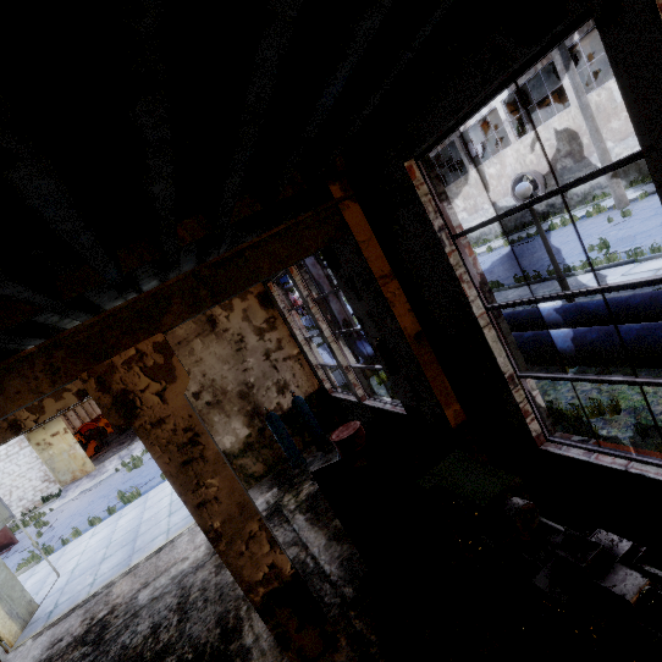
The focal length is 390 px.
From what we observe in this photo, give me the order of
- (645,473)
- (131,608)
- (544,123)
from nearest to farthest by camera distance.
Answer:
(645,473) → (131,608) → (544,123)

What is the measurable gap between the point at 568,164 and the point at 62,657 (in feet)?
98.2

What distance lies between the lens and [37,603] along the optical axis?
913 centimetres

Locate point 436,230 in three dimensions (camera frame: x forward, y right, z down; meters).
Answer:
(3.78, 0.99, -0.94)

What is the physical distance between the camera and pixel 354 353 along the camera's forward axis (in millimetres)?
13698

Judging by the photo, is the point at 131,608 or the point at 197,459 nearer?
the point at 197,459

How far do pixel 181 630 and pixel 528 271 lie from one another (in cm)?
1634

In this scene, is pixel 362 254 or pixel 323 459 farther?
pixel 323 459

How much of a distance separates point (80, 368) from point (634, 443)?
6.49 meters

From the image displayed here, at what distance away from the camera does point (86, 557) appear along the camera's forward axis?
11082mm

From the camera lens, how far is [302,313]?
6320 cm

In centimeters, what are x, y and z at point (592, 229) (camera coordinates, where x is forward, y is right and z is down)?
(1752, 1135, -437)

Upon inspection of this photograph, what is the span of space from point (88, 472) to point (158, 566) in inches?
755

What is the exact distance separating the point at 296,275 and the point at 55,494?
24918mm

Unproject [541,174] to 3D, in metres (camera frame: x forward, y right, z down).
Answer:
(25.51, 13.20, -9.78)

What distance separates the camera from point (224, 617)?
554cm

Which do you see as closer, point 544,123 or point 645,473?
point 645,473

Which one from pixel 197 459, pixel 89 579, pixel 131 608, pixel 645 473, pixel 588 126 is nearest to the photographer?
pixel 645 473

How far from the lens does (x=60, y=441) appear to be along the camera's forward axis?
75.5 feet

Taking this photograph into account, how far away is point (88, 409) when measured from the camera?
59.1m

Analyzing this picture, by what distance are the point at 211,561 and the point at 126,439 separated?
2679 centimetres

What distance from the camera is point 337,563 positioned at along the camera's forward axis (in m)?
5.43

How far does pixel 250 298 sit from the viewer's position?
9.83 meters
